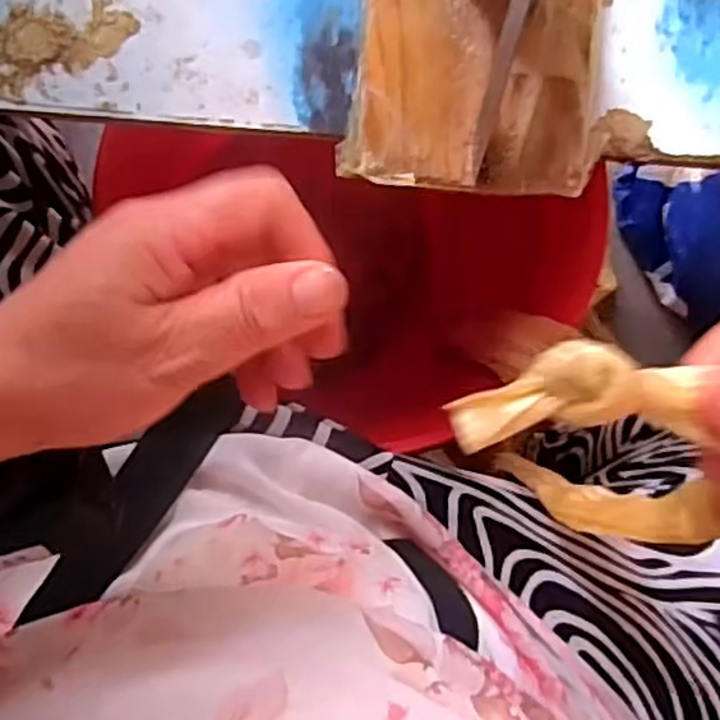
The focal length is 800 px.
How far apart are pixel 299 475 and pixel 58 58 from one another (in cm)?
21.8

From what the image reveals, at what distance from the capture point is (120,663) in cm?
27.6

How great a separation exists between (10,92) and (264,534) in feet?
0.68

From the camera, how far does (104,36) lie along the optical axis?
28.8 centimetres

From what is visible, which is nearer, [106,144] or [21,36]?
[21,36]

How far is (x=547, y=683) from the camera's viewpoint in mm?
406

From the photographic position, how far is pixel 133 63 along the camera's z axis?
0.955 feet

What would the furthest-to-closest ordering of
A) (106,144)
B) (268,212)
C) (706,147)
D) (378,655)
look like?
(106,144) > (706,147) > (378,655) > (268,212)

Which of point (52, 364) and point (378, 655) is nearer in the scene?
point (52, 364)

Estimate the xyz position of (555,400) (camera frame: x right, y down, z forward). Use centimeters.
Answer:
(5.8, 1.1, 25.4)

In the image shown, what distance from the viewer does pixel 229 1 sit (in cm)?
29.6

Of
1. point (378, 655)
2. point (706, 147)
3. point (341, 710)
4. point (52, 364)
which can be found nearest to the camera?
point (52, 364)

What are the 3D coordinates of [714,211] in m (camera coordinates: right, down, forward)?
(0.310, -0.135, 0.746)

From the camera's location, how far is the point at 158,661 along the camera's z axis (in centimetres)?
27.8

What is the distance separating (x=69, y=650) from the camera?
0.913 ft

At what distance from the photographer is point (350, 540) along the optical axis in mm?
369

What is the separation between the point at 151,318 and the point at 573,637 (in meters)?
0.32

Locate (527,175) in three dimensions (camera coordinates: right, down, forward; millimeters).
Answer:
(61, -70, 305)

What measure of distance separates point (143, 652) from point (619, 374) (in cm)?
18.2

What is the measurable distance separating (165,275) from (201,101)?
0.11 metres

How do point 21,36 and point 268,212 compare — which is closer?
point 268,212

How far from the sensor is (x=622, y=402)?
24.5 cm

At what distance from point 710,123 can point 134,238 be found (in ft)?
0.80
